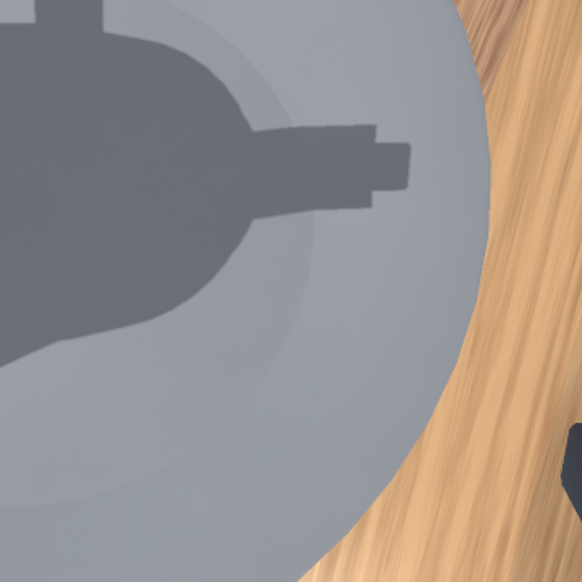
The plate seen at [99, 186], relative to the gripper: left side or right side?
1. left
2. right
1.
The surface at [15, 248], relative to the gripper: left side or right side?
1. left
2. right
1.
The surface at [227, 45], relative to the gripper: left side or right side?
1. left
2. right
1.
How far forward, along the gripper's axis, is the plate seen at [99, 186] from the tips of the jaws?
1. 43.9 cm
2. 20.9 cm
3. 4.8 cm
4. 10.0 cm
4.
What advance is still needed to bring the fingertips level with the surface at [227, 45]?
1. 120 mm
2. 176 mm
1.
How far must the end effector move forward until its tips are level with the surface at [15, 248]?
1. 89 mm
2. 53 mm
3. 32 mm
1.
